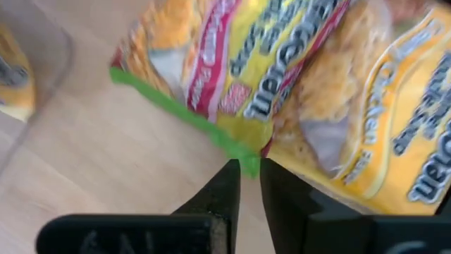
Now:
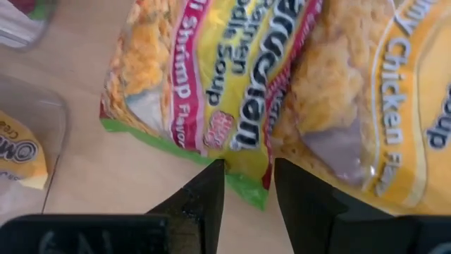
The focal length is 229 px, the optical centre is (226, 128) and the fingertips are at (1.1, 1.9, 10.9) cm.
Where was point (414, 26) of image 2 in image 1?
[402, 58]
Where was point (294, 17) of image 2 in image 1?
[321, 21]
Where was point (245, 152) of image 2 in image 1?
[255, 121]
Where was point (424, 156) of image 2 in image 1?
[387, 159]
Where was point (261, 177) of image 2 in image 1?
[260, 148]
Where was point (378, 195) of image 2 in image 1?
[346, 183]
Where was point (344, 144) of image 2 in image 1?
[332, 136]
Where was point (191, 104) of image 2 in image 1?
[213, 70]
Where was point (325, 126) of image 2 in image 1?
[320, 118]
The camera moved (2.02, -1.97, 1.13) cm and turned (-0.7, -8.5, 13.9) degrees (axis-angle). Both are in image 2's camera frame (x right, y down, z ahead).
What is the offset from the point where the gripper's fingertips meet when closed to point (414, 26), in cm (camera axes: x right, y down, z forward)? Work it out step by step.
In image 1: (402, 58)
Lens distortion: small
With the camera's turn undone = (402, 58) rotated by (0.7, 8.5, -13.9) degrees = (437, -5)
Disparity in y = -5 - 26 = -31 px
Pixels from centre = -5 - 128 = -133 px
Depth = (focal length * move down - pixels from centre * move ahead) / disparity = (229 * (-1.97) - (-133) * 1.13) / (-31) = (-451.13 - (-150.29)) / (-31) = -300.84 / (-31) = 9.7 cm
Right of the camera = (x - centre x) * depth / focal length = (414 - 226) * 9.7 / 229 = 8.0 cm
Down from the camera = (y - centre y) * depth / focal length = (26 - 128) * 9.7 / 229 = -4.3 cm
From the fingertips = (right, down, depth) - fingertips = (8.0, -4.3, 9.7) - (1.1, 1.9, 10.9) = (6.9, -6.2, -1.2) cm
Between the fingers? no
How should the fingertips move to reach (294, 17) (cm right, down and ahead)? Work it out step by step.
In image 1: (321, 21)
Lens distortion: small
With the camera's turn undone = (321, 21) rotated by (0.7, 8.5, -13.9) degrees = (332, -15)
Disparity in x = 332 - 294 = 38 px
Pixels from centre = 332 - 226 = 106 px
Depth = (focal length * move right - pixels from centre * move ahead) / disparity = (229 * 2.02 - 106 * 1.13) / 38 = (462.58 - 119.78) / 38 = 342.8 / 38 = 9.0 cm
Right of the camera = (x - centre x) * depth / focal length = (294 - 226) * 9.0 / 229 = 2.7 cm
Down from the camera = (y - centre y) * depth / focal length = (17 - 128) * 9.0 / 229 = -4.4 cm
From the fingertips = (right, down, depth) - fingertips = (2.7, -4.4, 9.0) - (1.1, 1.9, 10.9) = (1.6, -6.3, -1.9) cm
Between the fingers? no
